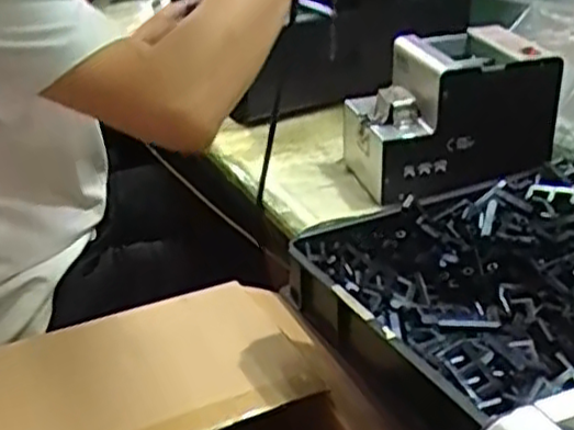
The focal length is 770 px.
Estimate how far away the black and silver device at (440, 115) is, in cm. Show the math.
Endpoints: (343, 115), (557, 115)
Physical size ≈ 22.7 cm
Size in the image = 557 - 343 = 214 px
Depth = focal length · physical size / size in the image = 770 · 22.7 / 214 = 81.7 cm
